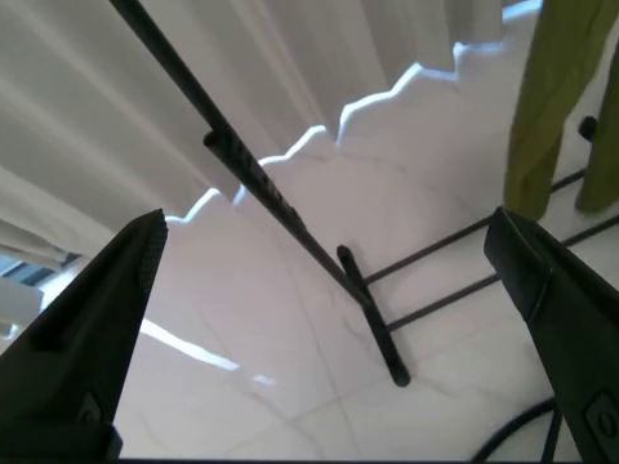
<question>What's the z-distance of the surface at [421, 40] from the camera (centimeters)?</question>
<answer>130 centimeters.</answer>
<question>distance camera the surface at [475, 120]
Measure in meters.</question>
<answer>1.27 meters.</answer>
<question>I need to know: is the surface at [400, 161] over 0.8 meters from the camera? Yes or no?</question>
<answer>Yes.</answer>
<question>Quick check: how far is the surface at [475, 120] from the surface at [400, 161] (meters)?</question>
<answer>0.25 meters.</answer>
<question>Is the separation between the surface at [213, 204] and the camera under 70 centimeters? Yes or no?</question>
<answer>No.</answer>
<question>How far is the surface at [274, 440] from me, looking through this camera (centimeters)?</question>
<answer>105 centimeters.</answer>
